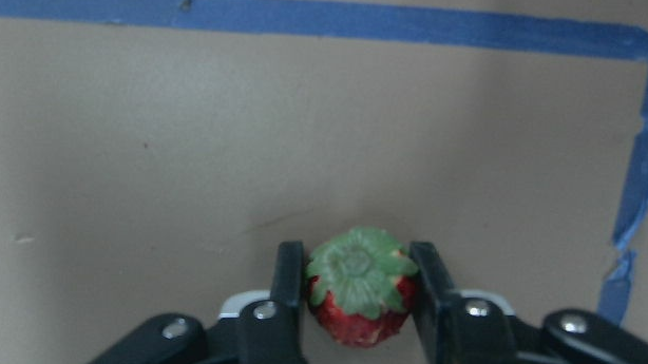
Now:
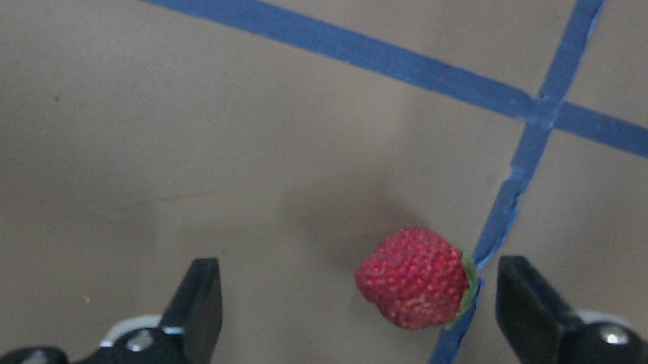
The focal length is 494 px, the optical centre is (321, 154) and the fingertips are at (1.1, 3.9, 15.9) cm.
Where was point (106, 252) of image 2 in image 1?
[221, 287]
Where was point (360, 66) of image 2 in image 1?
[441, 44]
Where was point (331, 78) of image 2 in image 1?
[412, 63]
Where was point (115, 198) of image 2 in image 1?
[219, 232]
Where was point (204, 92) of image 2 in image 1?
[283, 108]
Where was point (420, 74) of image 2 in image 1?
[510, 36]
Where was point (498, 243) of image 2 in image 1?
[643, 207]
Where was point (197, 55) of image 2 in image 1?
[269, 72]
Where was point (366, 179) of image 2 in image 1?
[473, 165]
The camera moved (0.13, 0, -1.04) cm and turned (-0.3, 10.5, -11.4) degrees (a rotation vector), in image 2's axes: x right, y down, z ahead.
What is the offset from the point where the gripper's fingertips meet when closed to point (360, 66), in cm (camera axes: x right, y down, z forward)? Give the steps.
Match in image 1: (441, 44)
Lens distortion: small
With the camera's turn undone = (441, 44) rotated by (0.3, -10.5, 11.4) degrees = (368, 61)
Disparity in x = 368 − 360 = 8 px, too small to triangulate
Depth by eye ≈ 15.5 cm
Right of the camera = (x − centre x) × depth ÷ focal length = (360 − 321) × 15.5 ÷ 494 = 1.2 cm
Down from the camera = (y − centre y) × depth ÷ focal length = (66 − 154) × 15.5 ÷ 494 = -2.8 cm
Offset = (right, down, depth) − fingertips = (1.2, -2.8, 15.5) − (1.1, 3.9, 15.9) = (0.1, -6.7, -0.4) cm
Between the fingers? no
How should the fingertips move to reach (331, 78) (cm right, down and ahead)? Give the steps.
Match in image 1: (412, 63)
Lens distortion: small
With the camera's turn undone = (412, 63) rotated by (0.3, -10.5, 11.4) degrees = (337, 73)
Disparity in x = 337 − 331 = 6 px, too small to triangulate
Depth by eye ≈ 15.5 cm
Right of the camera = (x − centre x) × depth ÷ focal length = (331 − 321) × 15.5 ÷ 494 = 0.3 cm
Down from the camera = (y − centre y) × depth ÷ focal length = (78 − 154) × 15.5 ÷ 494 = -2.4 cm
Offset = (right, down, depth) − fingertips = (0.3, -2.4, 15.5) − (1.1, 3.9, 15.9) = (-0.8, -6.3, -0.4) cm
Between the fingers? no
